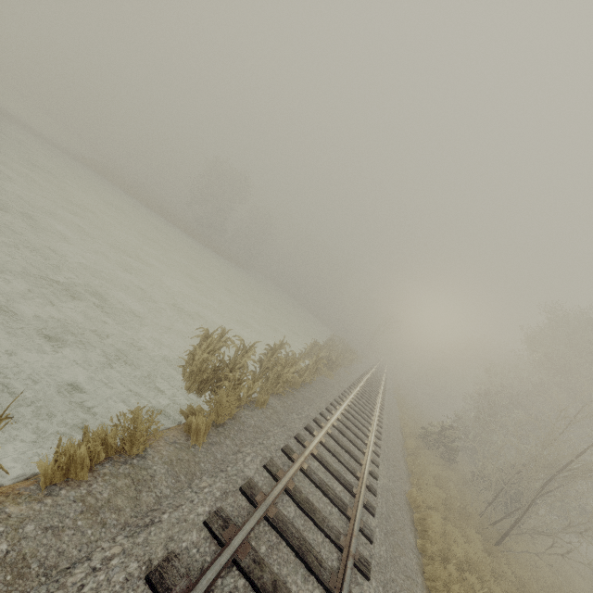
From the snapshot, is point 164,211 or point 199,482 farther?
point 164,211

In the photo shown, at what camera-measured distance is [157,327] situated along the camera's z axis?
10297 millimetres

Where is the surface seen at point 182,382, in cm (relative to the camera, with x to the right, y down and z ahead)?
(-313, 234, 811)

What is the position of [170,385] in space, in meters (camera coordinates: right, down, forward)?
(-3.34, 2.36, 7.83)

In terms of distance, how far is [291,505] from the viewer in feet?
17.5

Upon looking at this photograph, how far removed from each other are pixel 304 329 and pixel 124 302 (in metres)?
25.8

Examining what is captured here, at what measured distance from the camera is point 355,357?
27.4 m

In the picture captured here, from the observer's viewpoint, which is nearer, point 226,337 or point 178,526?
point 178,526

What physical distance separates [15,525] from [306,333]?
30.7m

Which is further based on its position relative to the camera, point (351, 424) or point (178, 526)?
point (351, 424)

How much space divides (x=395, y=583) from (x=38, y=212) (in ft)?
54.5

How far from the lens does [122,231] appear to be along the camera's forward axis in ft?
62.7

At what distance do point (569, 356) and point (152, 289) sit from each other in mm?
26815

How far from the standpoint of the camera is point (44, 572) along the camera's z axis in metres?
2.67

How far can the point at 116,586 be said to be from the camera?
2.78 metres

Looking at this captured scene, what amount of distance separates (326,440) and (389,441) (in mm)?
6735

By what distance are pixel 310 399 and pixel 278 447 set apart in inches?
200

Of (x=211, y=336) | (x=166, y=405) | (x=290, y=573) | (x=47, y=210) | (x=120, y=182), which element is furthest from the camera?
(x=120, y=182)

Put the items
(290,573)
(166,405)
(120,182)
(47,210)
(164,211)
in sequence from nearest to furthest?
(290,573)
(166,405)
(47,210)
(120,182)
(164,211)

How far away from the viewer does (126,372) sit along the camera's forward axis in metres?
7.15

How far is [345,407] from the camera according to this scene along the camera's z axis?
13.1 m
